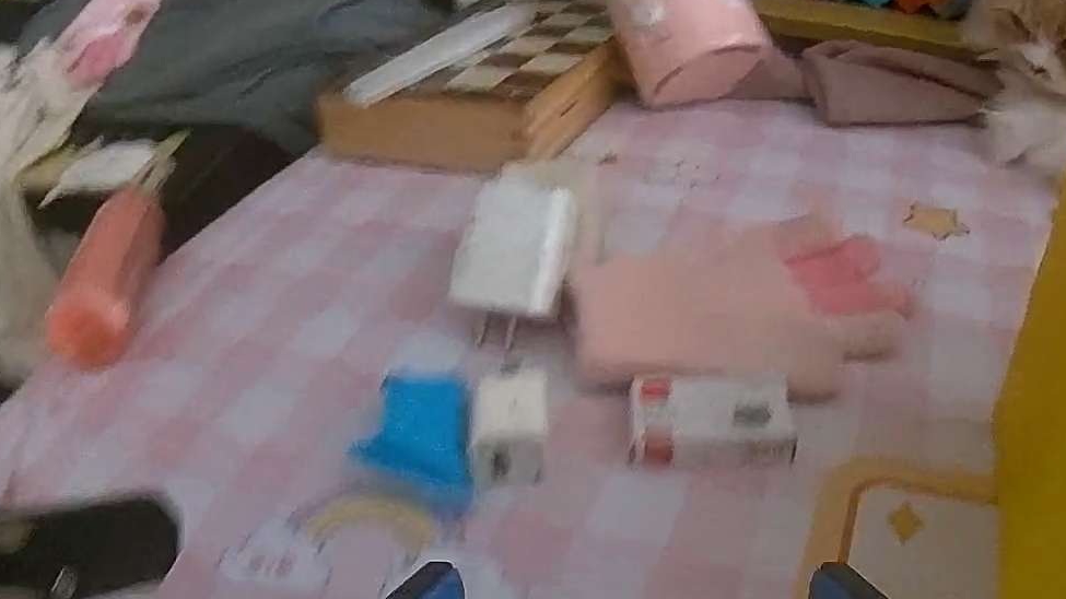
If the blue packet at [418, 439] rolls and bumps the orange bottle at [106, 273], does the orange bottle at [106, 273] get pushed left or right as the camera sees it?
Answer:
left
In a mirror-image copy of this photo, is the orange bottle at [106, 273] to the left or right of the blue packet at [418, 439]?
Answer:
right
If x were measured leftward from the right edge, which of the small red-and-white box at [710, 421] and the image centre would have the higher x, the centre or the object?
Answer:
the centre
